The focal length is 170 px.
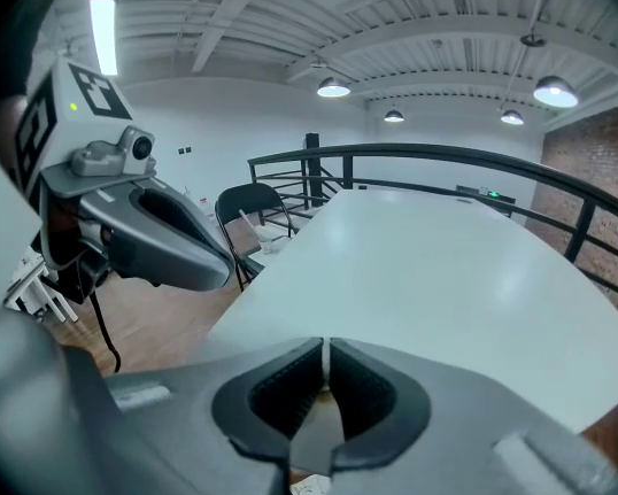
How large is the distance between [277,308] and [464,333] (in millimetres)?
181

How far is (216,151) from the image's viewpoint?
2.59 m

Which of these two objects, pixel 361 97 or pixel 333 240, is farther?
pixel 361 97

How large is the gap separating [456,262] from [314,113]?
177.52 inches

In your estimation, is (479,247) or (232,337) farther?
(479,247)

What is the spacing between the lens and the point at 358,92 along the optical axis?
11.231 feet

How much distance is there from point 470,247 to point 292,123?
404.6 centimetres

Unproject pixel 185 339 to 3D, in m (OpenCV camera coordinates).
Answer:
(-0.844, 0.606, 0.973)

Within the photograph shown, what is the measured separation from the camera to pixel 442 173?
12.877 ft

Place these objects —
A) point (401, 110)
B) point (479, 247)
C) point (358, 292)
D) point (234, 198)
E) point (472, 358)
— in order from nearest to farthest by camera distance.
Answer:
1. point (472, 358)
2. point (358, 292)
3. point (479, 247)
4. point (234, 198)
5. point (401, 110)

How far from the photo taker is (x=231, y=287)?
4.646 feet

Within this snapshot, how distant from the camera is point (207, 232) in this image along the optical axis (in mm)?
132

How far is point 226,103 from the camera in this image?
92.45 inches

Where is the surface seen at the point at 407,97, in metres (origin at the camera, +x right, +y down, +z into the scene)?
(2.658, -4.325, 3.564)

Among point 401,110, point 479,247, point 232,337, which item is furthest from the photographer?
point 401,110

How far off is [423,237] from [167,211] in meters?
0.36

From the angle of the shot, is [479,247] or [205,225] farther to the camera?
[479,247]

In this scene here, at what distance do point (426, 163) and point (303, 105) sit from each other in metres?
3.69

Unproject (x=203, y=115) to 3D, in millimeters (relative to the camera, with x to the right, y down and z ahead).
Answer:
(-1727, -2104, 2220)

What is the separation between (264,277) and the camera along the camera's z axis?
8.70 inches

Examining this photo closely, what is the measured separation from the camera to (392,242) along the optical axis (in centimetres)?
27.3

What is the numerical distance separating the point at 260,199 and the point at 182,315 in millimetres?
1074

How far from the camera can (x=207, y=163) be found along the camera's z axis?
257.5 centimetres
